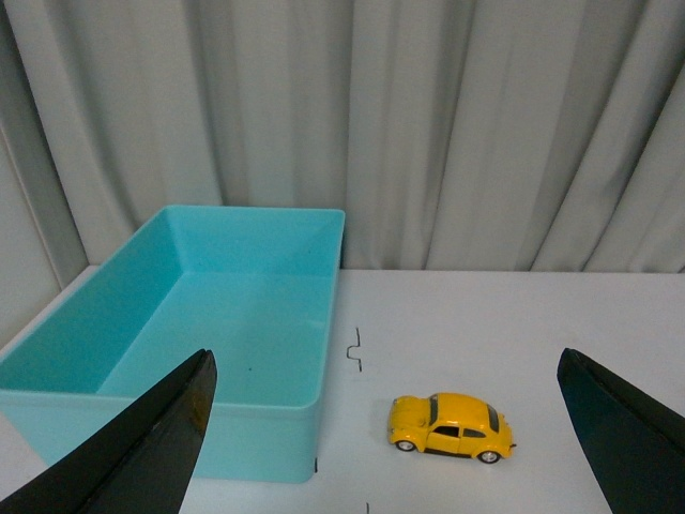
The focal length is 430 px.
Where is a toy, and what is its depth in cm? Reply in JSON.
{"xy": [445, 423], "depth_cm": 35.1}
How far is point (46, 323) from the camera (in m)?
0.362
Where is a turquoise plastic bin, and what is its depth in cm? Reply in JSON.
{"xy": [272, 288], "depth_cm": 57.3}
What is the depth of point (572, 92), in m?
0.483
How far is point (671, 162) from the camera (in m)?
0.508
